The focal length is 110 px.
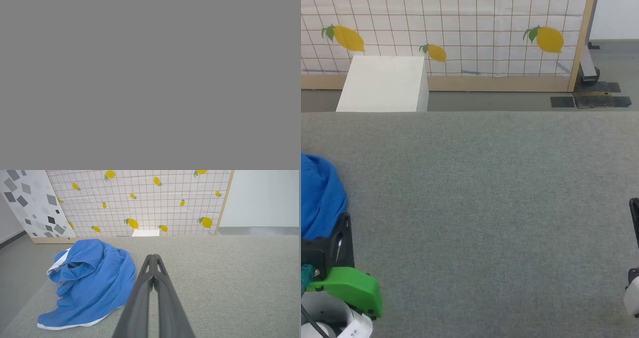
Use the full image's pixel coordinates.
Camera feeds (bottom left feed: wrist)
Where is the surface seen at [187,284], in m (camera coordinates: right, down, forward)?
(0.084, 0.079, 0.249)

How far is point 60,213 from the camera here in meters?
0.94

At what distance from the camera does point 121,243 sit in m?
0.42

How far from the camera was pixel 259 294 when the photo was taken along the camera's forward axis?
0.22 metres

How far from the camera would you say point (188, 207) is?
32.43 inches

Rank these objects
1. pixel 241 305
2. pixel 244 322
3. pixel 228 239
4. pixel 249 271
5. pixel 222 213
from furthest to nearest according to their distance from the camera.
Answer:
pixel 222 213, pixel 228 239, pixel 249 271, pixel 241 305, pixel 244 322

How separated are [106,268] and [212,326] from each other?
8.80 inches

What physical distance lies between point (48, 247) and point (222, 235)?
1.51m

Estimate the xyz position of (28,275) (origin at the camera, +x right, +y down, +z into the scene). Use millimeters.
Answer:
(-940, 206, 838)

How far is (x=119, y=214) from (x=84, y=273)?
2.466 feet

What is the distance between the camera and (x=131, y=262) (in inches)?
11.53

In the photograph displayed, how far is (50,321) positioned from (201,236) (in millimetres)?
478

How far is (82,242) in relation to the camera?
1.060 ft

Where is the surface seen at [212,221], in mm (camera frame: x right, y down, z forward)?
(490, -213, 866)

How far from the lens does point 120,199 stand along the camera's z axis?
2.737ft

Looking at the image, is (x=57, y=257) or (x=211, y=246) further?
(x=211, y=246)

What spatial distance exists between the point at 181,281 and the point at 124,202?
77.3 cm

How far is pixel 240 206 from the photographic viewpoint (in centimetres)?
91.8

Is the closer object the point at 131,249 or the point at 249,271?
the point at 249,271

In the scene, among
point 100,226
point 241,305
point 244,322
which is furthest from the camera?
point 100,226

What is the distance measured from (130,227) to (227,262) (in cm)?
79.6

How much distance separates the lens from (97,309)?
0.20 meters

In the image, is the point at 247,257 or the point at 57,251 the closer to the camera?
the point at 247,257
